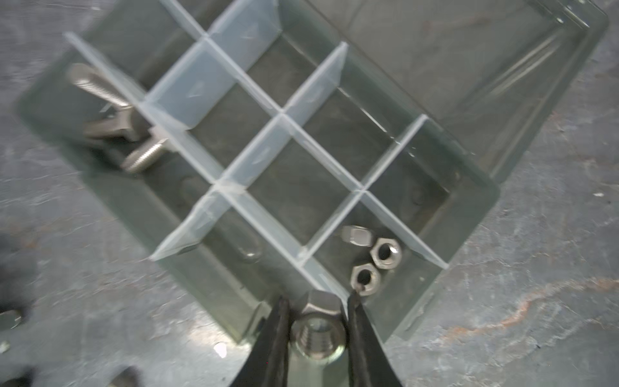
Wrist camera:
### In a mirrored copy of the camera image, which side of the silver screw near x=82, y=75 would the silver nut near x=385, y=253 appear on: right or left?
Left

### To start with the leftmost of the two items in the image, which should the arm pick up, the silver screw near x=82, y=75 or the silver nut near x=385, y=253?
The silver screw

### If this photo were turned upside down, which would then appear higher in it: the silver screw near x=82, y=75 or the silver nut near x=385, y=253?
The silver nut

